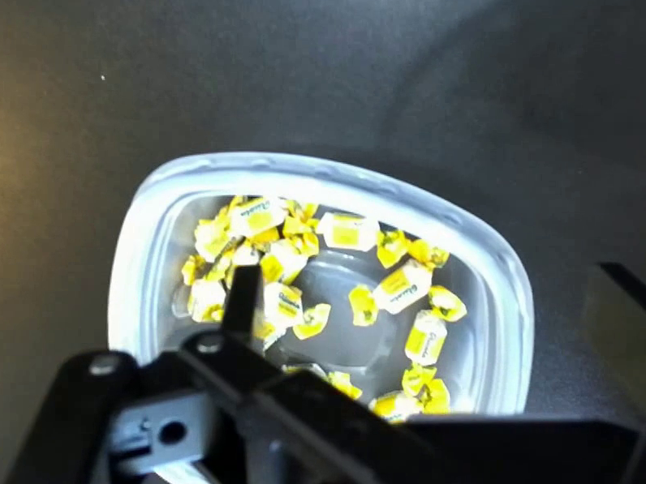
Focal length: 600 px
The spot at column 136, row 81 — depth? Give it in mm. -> around 277 mm
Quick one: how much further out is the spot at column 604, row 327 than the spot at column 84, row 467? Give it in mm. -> around 62 mm
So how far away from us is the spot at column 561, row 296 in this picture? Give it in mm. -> around 257 mm
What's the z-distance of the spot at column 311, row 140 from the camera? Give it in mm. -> around 263 mm
